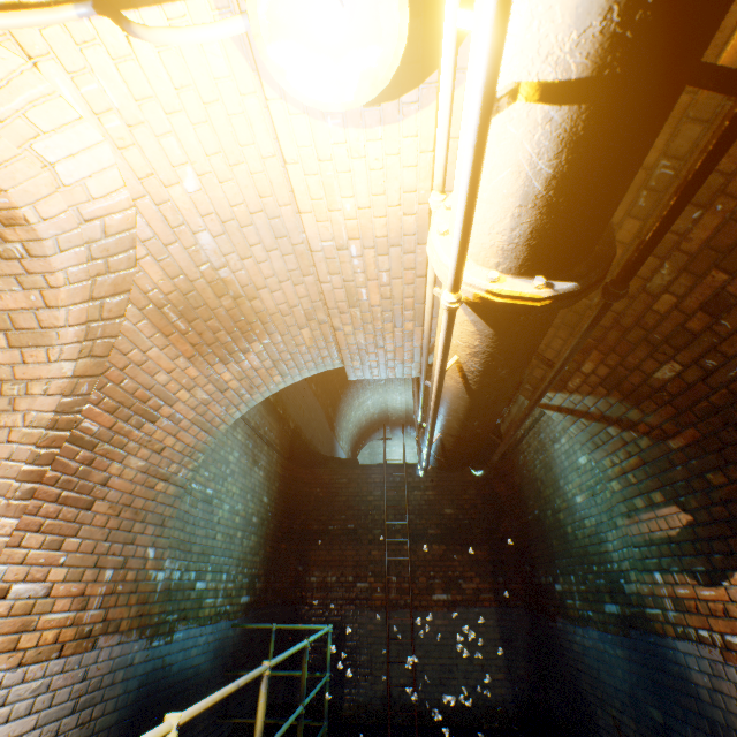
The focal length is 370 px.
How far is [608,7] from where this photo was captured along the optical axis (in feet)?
1.97

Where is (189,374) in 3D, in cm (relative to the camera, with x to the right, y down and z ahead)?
(-150, 5, 309)

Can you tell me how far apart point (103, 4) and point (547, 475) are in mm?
6181

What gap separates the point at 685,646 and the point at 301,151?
4404mm

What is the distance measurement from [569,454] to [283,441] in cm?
533

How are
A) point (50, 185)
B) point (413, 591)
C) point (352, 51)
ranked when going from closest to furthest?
1. point (352, 51)
2. point (50, 185)
3. point (413, 591)

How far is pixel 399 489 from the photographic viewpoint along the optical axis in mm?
7598

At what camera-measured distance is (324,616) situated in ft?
22.5

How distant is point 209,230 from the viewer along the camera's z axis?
2.32 meters

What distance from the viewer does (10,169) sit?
1539mm

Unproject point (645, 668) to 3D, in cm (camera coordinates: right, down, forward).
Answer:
(252, 273, 335)

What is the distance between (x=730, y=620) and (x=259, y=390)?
4052mm

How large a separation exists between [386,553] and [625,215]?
22.2ft

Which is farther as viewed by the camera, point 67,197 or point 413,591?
point 413,591

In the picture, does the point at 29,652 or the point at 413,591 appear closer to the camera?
the point at 29,652

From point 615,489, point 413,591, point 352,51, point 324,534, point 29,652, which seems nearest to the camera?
point 352,51

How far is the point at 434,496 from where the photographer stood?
7.72 meters

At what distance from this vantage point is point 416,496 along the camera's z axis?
7.76 m

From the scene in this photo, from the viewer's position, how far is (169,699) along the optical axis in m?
3.75

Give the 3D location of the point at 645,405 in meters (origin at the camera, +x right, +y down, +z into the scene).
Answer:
(1.96, 0.27, 2.61)

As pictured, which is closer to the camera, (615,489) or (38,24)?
(38,24)

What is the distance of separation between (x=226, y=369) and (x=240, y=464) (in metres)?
2.77

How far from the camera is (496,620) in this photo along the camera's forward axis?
21.5 feet
